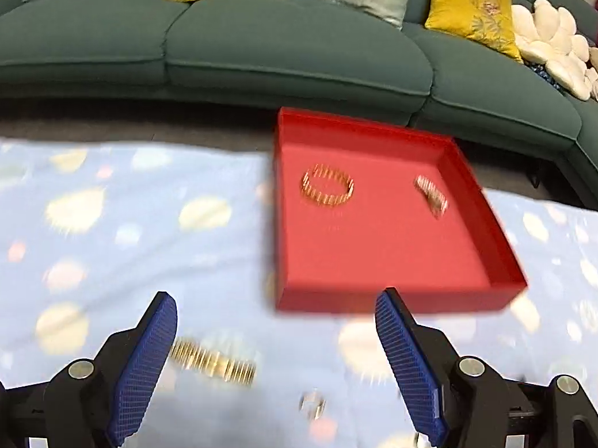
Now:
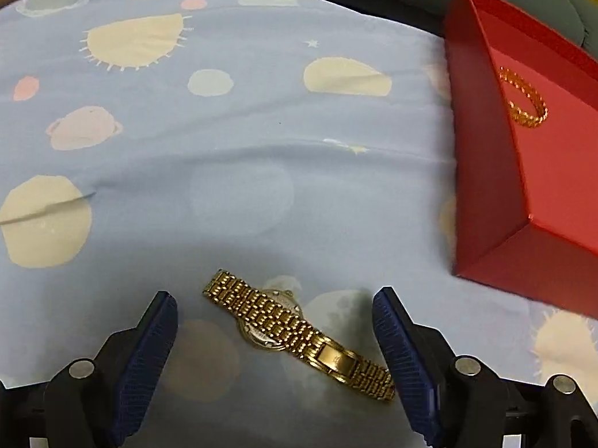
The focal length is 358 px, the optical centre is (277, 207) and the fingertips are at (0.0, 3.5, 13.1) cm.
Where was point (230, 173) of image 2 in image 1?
[151, 288]
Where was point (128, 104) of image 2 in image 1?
[85, 257]
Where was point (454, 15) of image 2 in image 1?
[278, 133]
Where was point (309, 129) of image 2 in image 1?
[186, 254]
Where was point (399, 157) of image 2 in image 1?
[237, 258]
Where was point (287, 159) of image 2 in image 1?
[177, 275]
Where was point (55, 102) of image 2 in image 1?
[40, 260]
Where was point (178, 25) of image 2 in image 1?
[100, 197]
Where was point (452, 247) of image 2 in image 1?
[274, 300]
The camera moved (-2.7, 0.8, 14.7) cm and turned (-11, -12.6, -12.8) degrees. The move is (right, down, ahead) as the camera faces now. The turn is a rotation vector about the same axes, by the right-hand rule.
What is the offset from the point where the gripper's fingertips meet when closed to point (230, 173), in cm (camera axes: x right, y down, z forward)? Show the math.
In image 1: (151, 288)
Lens distortion: too large to triangulate
Depth ≈ 14.7 cm
Right of the camera = (x − centre x) × depth / focal length = (230 − 277) × 14.7 / 358 = -1.9 cm
Down from the camera = (y − centre y) × depth / focal length = (173 − 207) × 14.7 / 358 = -1.4 cm
From the fingertips = (right, down, depth) − fingertips = (-1.9, -1.4, 14.7) − (0.0, 3.5, 13.1) = (-1.9, -4.9, 1.6) cm
Would the fingertips close on that exact spot? no
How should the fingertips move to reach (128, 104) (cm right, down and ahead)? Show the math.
In image 1: (85, 257)
Lens distortion: too large to triangulate
Depth ≈ 16.5 cm
Right of the camera ≈ -7.6 cm
Down from the camera ≈ -5.2 cm
From the fingertips = (right, down, depth) − fingertips = (-7.6, -5.2, 16.5) − (0.0, 3.5, 13.1) = (-7.6, -8.7, 3.4) cm
Would the fingertips close on that exact spot? no
